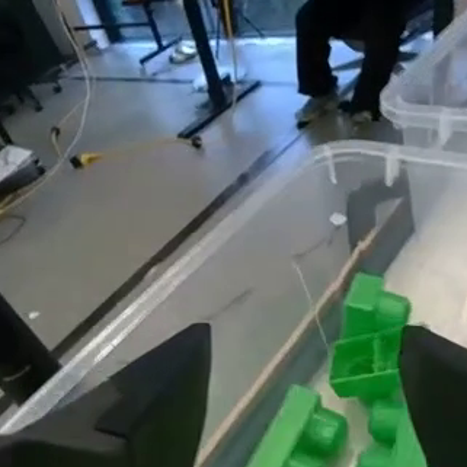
* **the green block at 378,310 width across:** 1.6 in
* **camera depth of the green block at 378,310:** 11.5 in
